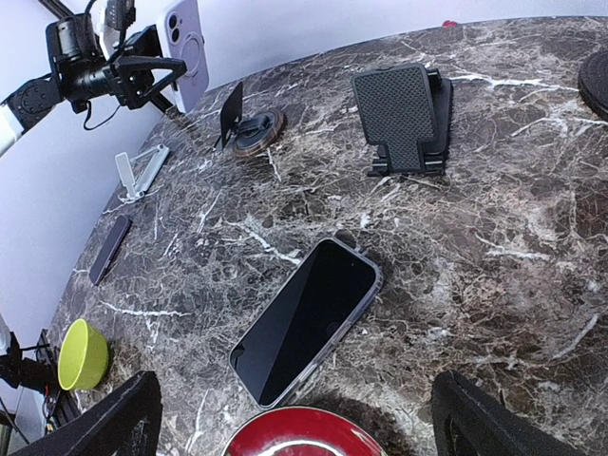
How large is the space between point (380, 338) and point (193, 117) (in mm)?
626

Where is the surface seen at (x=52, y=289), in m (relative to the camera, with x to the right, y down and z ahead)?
(-0.622, 0.155, 0.665)

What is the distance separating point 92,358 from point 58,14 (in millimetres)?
855

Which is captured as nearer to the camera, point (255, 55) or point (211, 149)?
point (211, 149)

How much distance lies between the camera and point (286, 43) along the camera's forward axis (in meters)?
0.550

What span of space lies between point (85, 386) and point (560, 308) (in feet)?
1.778

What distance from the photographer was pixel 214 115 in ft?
1.993

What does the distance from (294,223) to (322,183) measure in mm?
52

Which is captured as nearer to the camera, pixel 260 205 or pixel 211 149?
pixel 260 205

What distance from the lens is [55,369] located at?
0.488 metres

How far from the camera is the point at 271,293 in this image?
304 mm

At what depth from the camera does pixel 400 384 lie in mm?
199

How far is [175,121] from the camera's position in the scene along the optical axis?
0.737 m

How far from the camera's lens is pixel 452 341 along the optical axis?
0.195 m

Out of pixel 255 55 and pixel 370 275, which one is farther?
pixel 255 55

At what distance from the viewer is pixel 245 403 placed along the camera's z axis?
0.256 meters

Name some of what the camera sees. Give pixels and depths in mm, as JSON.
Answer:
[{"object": "bare stand", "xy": [249, 122], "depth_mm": 473}]

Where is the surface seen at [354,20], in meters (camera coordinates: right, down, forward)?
(0.097, -0.342, 0.454)
